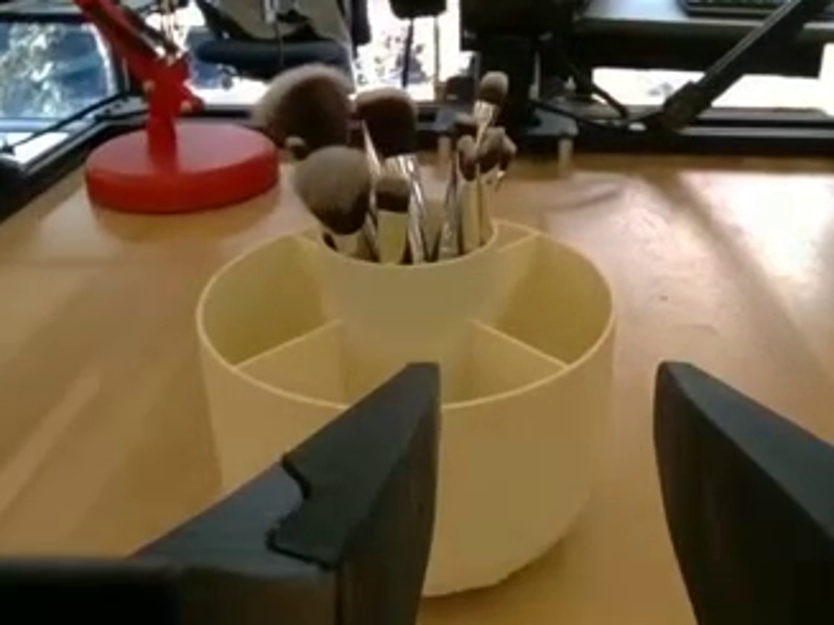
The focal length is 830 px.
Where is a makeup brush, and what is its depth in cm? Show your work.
Pixel: (327, 179)
Opposite edges: (305, 204), (369, 201)
Apparent span = √((369 − 305)² + (204 − 201)²) = 64 px
True span ≈ 2.0 cm
Distance = focal length × true span / apparent span = 830 × 2.0 / 64 = 25.9 cm
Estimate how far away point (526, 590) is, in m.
0.298
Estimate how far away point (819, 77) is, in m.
1.021
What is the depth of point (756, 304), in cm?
50.4
